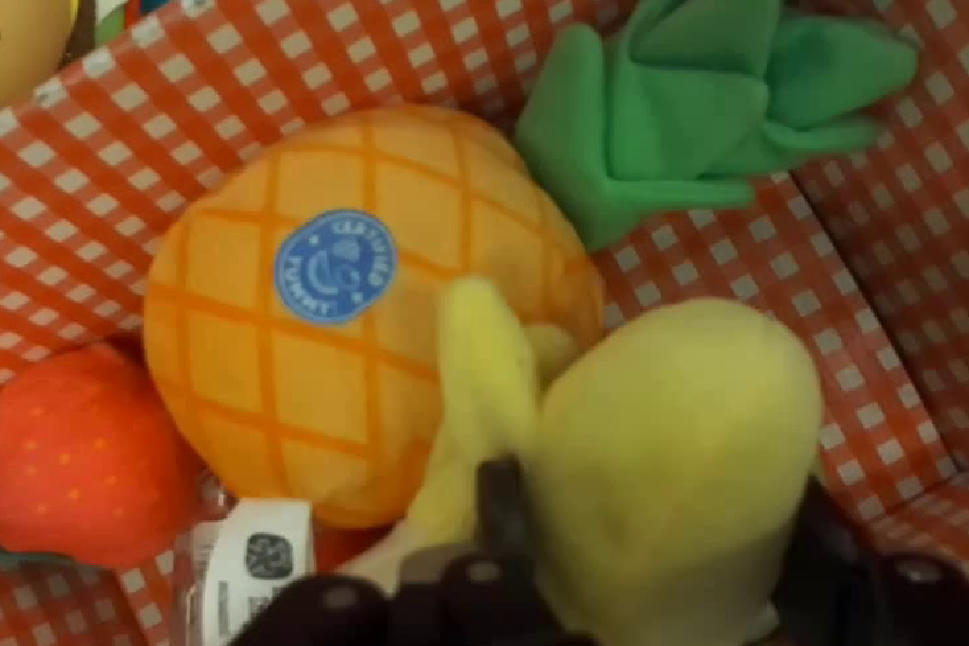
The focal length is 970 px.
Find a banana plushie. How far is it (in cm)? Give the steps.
Location: (658, 430)
Edge pixels: (443, 420), (786, 543)
Size in pixels = sqrt((786 - 443)**2 + (543 - 420)**2) = 364 px
Real size ~ 5.9 cm
Depth = focal length * real size / size in pixels = 970 * 5.9 / 364 = 15.7 cm
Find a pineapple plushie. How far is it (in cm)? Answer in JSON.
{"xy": [394, 201], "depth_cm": 18.0}
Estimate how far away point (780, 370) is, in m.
0.146
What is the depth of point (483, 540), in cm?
14.1
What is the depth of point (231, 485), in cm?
19.1
